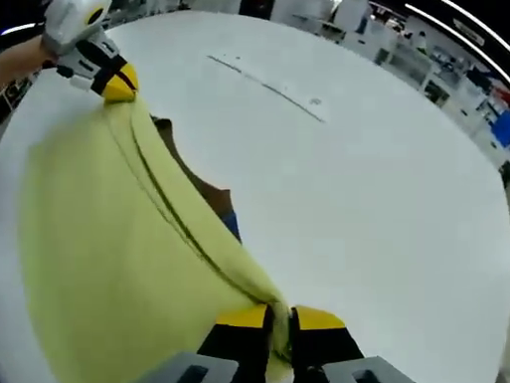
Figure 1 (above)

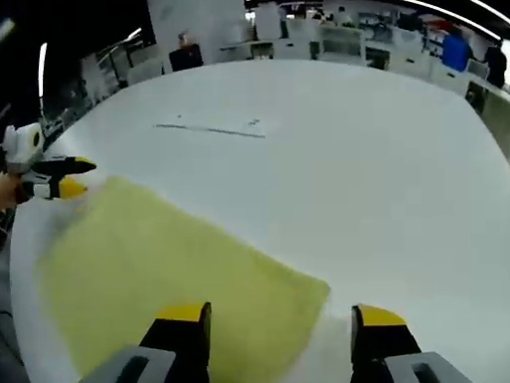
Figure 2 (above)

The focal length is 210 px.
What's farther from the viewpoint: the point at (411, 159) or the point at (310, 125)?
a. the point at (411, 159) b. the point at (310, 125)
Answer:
b. the point at (310, 125)
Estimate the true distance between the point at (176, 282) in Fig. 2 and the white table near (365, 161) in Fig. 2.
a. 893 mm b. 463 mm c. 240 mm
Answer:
c. 240 mm
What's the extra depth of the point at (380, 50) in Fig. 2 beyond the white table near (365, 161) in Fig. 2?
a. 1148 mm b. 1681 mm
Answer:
a. 1148 mm
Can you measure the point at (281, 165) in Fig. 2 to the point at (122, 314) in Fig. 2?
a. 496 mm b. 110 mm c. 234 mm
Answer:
c. 234 mm
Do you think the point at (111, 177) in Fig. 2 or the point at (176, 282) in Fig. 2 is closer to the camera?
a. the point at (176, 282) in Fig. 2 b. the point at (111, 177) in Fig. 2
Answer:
a. the point at (176, 282) in Fig. 2
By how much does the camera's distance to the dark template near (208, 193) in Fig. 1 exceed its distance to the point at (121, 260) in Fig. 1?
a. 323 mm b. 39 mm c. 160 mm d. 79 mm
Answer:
b. 39 mm
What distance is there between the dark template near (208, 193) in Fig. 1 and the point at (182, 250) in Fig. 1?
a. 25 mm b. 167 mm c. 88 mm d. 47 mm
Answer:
d. 47 mm
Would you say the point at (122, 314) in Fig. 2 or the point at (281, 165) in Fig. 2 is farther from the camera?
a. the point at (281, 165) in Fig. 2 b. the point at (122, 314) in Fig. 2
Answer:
a. the point at (281, 165) in Fig. 2
